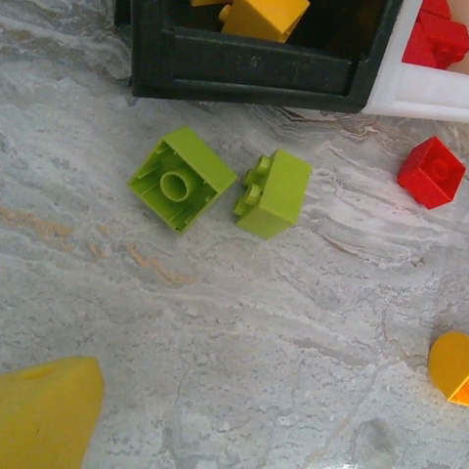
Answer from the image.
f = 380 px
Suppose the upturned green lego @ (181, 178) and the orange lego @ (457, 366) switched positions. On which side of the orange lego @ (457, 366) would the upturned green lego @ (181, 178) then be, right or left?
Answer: Right
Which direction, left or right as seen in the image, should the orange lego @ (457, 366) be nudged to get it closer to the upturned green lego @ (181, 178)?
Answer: Left
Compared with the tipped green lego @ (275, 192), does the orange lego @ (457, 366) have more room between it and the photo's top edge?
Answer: Yes
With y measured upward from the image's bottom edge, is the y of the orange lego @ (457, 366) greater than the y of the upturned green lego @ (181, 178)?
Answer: No
